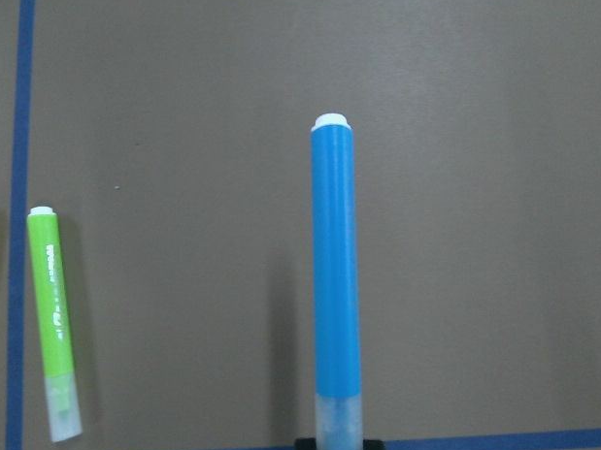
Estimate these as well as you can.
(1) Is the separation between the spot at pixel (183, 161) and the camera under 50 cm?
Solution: yes
